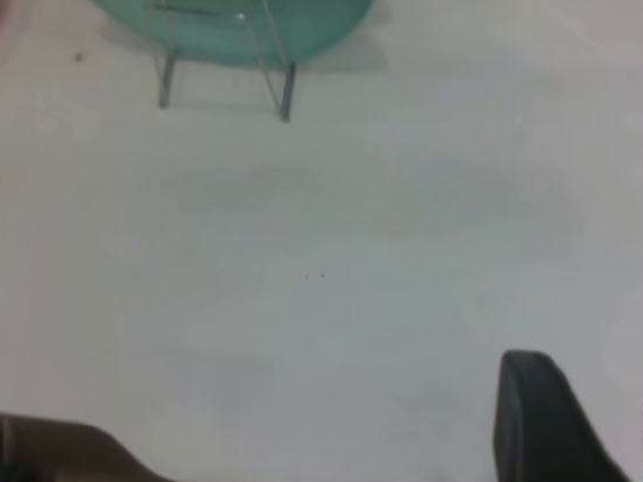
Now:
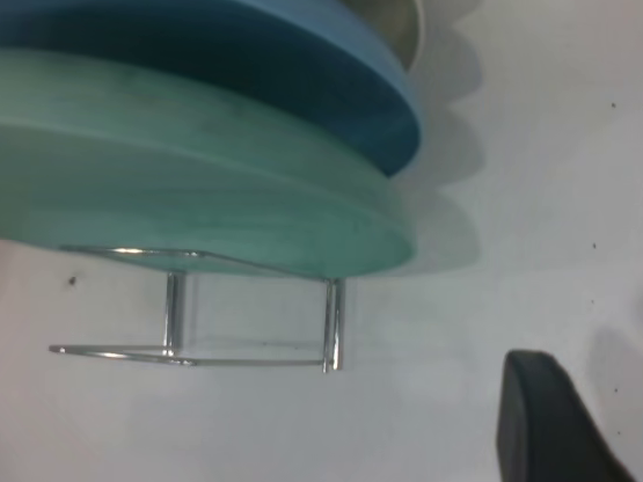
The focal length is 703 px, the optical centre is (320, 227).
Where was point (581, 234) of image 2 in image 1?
[447, 56]
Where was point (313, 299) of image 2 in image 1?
[271, 80]
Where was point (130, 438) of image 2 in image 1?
[115, 161]
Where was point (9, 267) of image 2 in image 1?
[15, 41]
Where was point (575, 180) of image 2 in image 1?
[446, 28]
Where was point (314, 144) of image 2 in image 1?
out of view
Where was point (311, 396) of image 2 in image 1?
[265, 138]
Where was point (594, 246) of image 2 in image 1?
[455, 63]
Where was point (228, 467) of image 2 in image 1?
[197, 180]
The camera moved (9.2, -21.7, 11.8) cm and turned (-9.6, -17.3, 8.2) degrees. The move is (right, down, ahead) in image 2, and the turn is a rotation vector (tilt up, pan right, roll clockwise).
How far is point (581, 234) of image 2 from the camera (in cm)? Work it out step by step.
Same point in image 1: (447, 56)
Lens distortion: small
Without the rotation = (447, 56) rotated by (9.6, 17.3, -8.2) degrees = (662, -139)
Shift in y = -139 - 234 = -373 px
Pixels from centre = -139 - 227 = -366 px
Depth = (focal length * move down - pixels from centre * move ahead) / shift = (703 * (-21.7) - (-366) * 11.8) / (-373) = (-15255.1 - (-4318.8)) / (-373) = -10936.3 / (-373) = 29.3 cm
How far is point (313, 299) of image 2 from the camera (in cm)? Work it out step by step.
Same point in image 1: (271, 80)
Lens distortion: small
Without the rotation = (271, 80) rotated by (9.6, 17.3, -8.2) degrees = (458, -60)
Shift in y = -60 - 299 = -359 px
Pixels from centre = -60 - 227 = -287 px
Depth = (focal length * move down - pixels from centre * move ahead) / shift = (703 * (-21.7) - (-287) * 11.8) / (-359) = (-15255.1 - (-3386.6)) / (-359) = -11868.5 / (-359) = 33.1 cm
